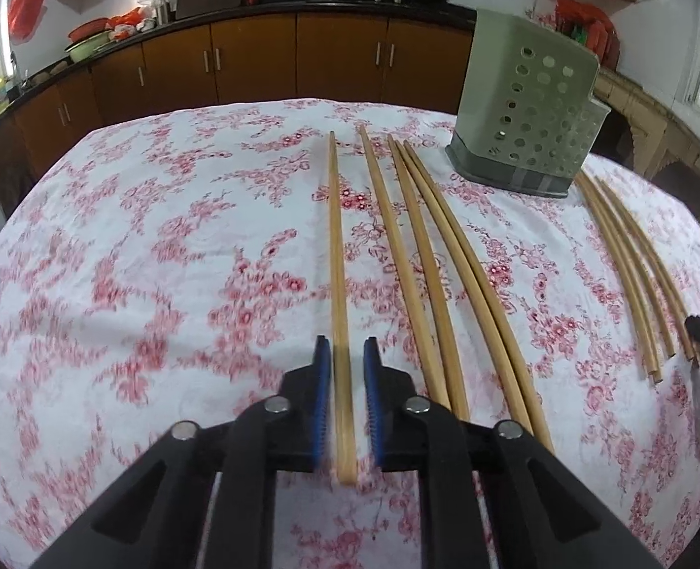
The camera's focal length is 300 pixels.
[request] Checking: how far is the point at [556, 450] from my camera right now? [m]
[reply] 0.104
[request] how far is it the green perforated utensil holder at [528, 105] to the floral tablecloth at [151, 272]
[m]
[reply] 0.281
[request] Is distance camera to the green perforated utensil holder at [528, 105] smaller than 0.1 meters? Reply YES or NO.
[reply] NO
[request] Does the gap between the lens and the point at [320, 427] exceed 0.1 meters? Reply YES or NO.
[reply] NO
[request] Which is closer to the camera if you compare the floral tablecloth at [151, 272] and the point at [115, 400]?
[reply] point at [115, 400]
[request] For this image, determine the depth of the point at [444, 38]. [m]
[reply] 0.933
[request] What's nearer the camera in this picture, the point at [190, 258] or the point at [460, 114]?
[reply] point at [190, 258]
